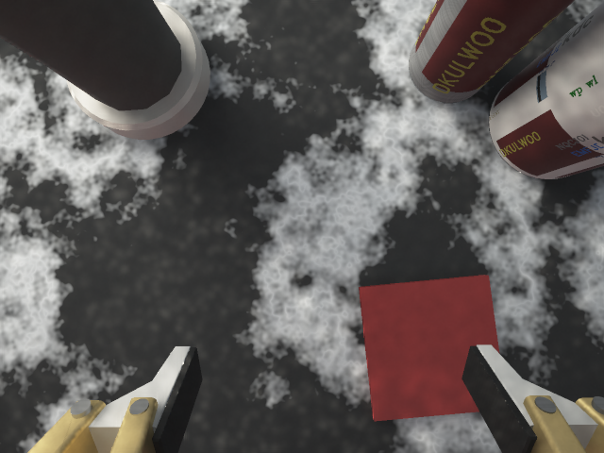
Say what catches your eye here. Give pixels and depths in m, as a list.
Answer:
- tile (424, 343): 0.206 m

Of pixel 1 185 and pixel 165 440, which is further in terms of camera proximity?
pixel 1 185

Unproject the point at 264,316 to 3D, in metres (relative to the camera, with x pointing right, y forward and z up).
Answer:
(-0.025, 0.214, -0.059)

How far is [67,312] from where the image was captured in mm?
217

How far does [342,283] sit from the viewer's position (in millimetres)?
215

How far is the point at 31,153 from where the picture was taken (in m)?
0.226

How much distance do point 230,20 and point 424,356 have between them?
26.2 cm

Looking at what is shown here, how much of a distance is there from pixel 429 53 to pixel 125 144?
0.668 ft

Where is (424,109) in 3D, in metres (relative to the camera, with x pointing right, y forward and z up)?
(0.083, 0.222, 0.080)

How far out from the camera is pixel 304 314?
0.214m

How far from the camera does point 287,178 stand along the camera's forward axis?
221 millimetres

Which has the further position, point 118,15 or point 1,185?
point 1,185

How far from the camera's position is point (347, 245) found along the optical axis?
0.711ft

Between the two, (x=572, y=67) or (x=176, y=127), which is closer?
(x=572, y=67)

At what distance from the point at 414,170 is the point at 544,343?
0.139 m

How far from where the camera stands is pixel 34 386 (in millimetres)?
214

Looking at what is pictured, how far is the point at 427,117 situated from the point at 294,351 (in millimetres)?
180

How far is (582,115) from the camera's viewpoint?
0.493 feet
